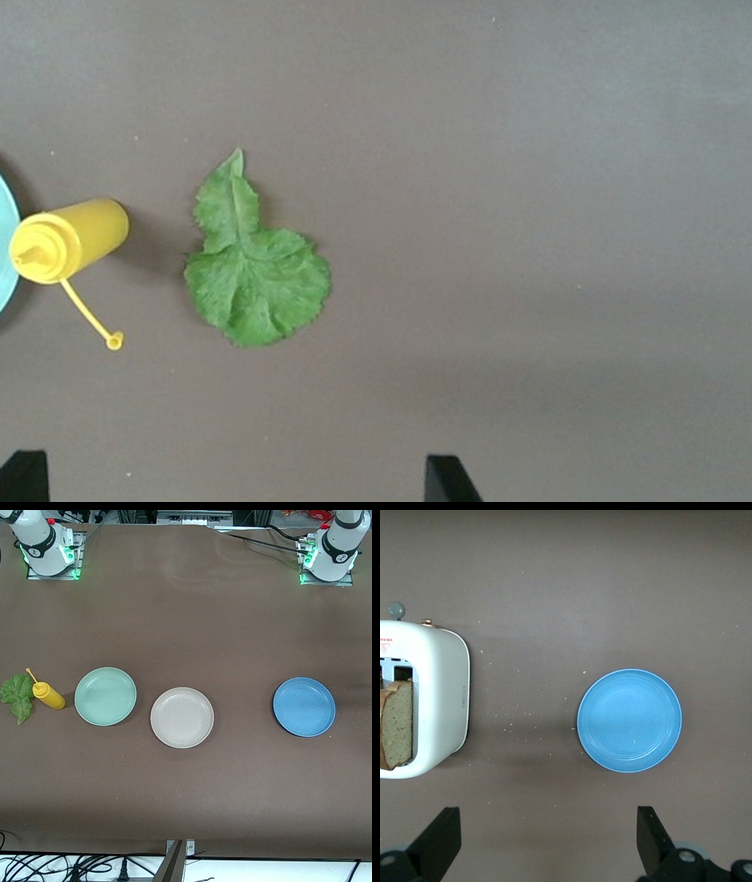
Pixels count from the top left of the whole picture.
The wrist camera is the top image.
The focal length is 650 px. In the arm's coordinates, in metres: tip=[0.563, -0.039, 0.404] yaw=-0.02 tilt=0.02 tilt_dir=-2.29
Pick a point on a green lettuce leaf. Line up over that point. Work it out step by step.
Green lettuce leaf: at (256, 269)
Spot straight below the gripper: (272, 245)
Gap right in the image ≈ -0.015 m
Gap up in the image ≈ -0.021 m
Image right, in the arm's axes = (cos(yaw), sin(yaw)) = (cos(-0.02), sin(-0.02)) = (1.000, -0.020)
Image up, in the arm's axes = (-sin(yaw), cos(yaw)) = (0.020, 1.000)
Move = gap right × image right + gap up × image up = -0.015 × (1.000, -0.020) + (-0.021) × (0.020, 1.000) = (-0.015, -0.021) m
Target = tip + move = (0.563, -0.039) + (-0.015, -0.021) = (0.548, -0.060) m
Length of the move = √((-0.015)² + (-0.021)²) = 0.026 m
Already lined up (within 0.02 m)? 0.026 ≥ 0.02, so no
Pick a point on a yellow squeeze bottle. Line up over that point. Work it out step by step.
Yellow squeeze bottle: at (73, 241)
Spot straight below the gripper: (272, 245)
Gap right in the image ≈ -0.129 m
Gap up in the image ≈ 0.022 m
Image right, in the arm's axes = (cos(yaw), sin(yaw)) = (cos(-0.02), sin(-0.02)) = (1.000, -0.020)
Image up, in the arm's axes = (-sin(yaw), cos(yaw)) = (0.020, 1.000)
Move = gap right × image right + gap up × image up = -0.129 × (1.000, -0.020) + 0.022 × (0.020, 1.000) = (-0.129, 0.025) m
Target = tip + move = (0.563, -0.039) + (-0.129, 0.025) = (0.434, -0.014) m
Length of the move = √((-0.129)² + 0.025²) = 0.131 m
Already lined up (within 0.02 m)? 0.131 ≥ 0.02, so no
